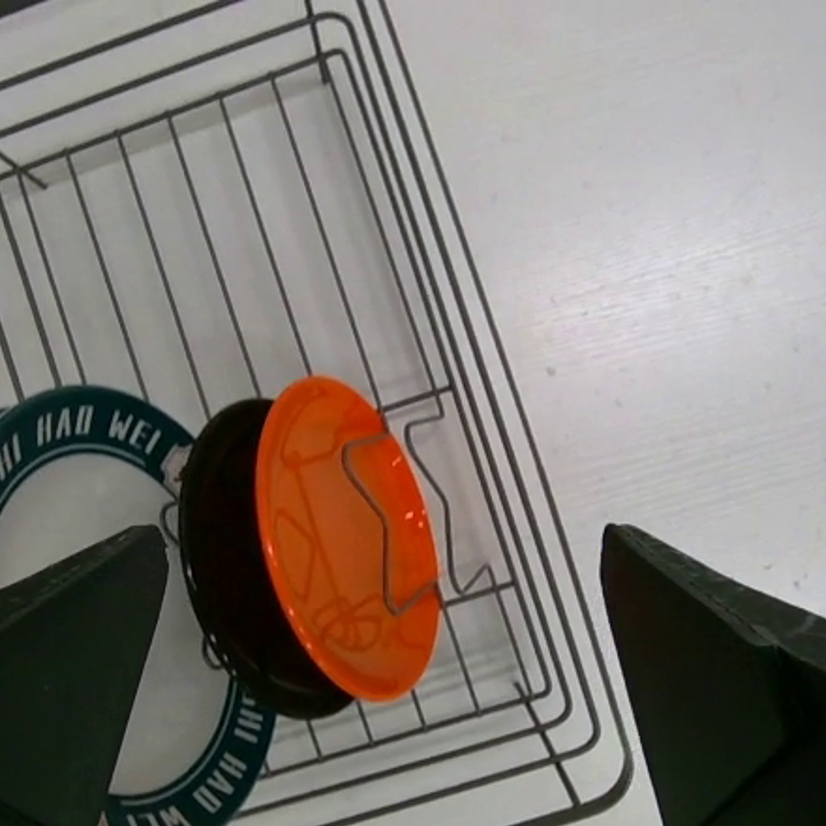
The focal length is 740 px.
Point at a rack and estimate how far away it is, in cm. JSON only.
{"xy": [175, 226], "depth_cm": 41.8}
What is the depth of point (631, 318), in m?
0.404
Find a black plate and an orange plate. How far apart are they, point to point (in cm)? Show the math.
Black plate: at (224, 562), depth ~ 29.3 cm
Orange plate: at (348, 537), depth ~ 32.5 cm
Offset across the image ~ 4.7 cm
Depth offset = 32.5 - 29.3 = 3.2 cm
Straight-line distance = sqrt(offset across the image**2 + depth offset**2) = sqrt(4.7**2 + 3.2**2) = 5.7 cm
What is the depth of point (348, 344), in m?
0.414
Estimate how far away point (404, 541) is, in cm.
35.9
